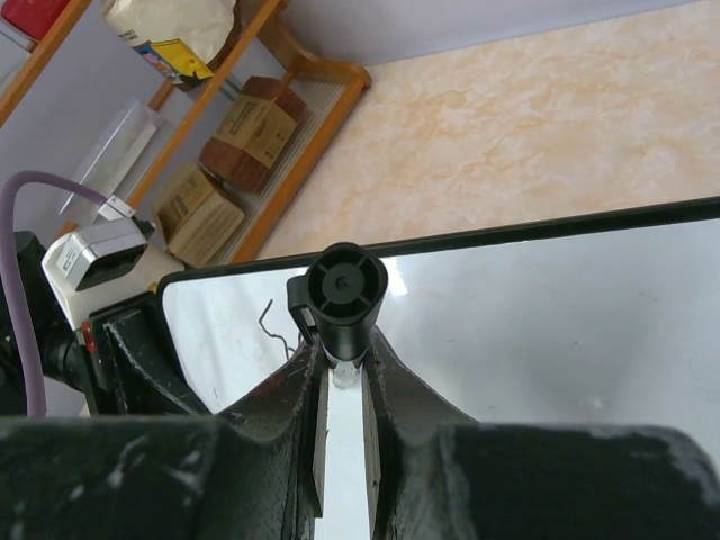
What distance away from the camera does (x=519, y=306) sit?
0.548 ft

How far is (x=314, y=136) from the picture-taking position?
0.587 meters

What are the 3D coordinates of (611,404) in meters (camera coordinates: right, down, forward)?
(0.091, 0.047, 0.158)

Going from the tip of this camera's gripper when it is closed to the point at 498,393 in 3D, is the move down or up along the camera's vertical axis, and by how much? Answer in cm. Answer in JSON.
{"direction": "down", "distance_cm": 2.9}

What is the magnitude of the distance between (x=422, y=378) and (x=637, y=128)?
319 millimetres

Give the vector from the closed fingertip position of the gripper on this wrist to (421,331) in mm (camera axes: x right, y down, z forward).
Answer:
(31, 5, 45)

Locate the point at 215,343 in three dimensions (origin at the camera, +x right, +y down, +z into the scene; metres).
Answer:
(-0.091, 0.044, 0.276)

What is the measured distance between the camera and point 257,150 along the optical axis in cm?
59.0

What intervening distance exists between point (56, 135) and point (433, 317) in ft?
2.266

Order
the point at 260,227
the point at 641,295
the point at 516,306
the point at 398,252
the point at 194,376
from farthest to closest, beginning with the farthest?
the point at 260,227 → the point at 194,376 → the point at 398,252 → the point at 516,306 → the point at 641,295

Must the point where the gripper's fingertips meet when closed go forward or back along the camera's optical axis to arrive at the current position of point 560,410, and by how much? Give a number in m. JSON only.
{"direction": "forward", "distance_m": 0.020}

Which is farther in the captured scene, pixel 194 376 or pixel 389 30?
pixel 389 30

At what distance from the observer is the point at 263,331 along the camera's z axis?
0.249m

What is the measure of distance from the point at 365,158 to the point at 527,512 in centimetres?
54.4

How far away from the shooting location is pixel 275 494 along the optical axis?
5.2 cm

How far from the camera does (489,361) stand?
0.180 metres

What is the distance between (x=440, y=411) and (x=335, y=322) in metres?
0.026

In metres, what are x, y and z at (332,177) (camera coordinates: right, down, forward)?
(-0.035, -0.125, 0.569)

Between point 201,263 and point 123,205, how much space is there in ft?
0.917

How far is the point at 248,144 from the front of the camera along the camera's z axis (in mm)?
580

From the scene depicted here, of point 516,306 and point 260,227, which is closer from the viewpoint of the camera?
point 516,306

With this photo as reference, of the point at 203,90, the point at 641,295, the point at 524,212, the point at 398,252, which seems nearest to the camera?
the point at 641,295

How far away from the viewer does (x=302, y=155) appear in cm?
58.5

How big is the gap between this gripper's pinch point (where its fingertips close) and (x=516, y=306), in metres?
0.066

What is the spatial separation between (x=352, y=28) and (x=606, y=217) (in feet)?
1.851

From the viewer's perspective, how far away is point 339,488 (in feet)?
0.812

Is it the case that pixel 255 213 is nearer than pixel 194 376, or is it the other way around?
pixel 194 376
